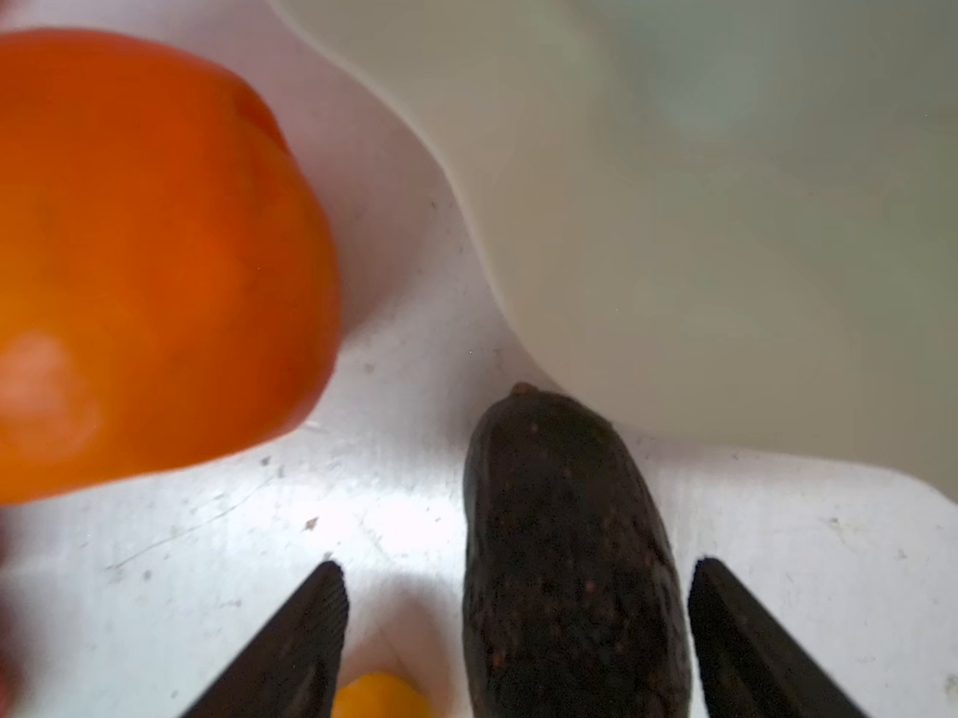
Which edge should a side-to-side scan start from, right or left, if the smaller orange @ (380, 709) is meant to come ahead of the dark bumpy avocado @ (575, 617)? Left
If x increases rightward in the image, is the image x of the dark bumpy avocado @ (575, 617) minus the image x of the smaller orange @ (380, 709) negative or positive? Positive
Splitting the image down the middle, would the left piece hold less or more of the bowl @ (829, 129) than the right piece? Less
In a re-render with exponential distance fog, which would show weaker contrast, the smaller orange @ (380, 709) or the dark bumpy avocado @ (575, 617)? The smaller orange
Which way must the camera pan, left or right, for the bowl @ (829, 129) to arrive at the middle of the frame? Right
